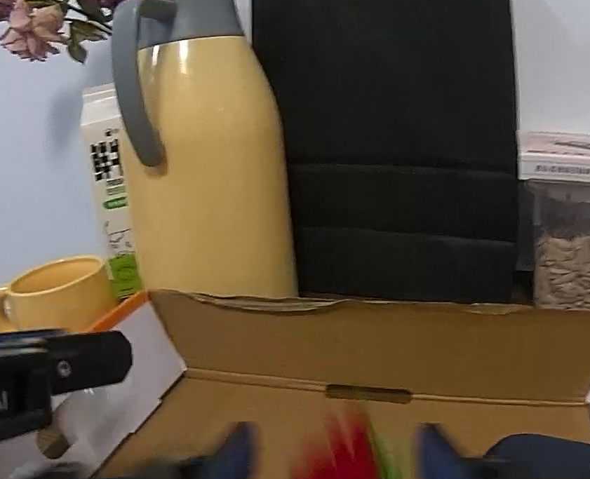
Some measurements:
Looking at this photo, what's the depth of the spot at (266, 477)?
27.0 cm.

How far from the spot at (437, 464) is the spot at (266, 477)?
19.8 cm.

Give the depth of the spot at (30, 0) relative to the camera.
45.1 cm.

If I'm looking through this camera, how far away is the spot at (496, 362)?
29.9 cm.

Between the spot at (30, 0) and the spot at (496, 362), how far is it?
53.9 cm.

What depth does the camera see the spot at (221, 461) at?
10.2 cm.

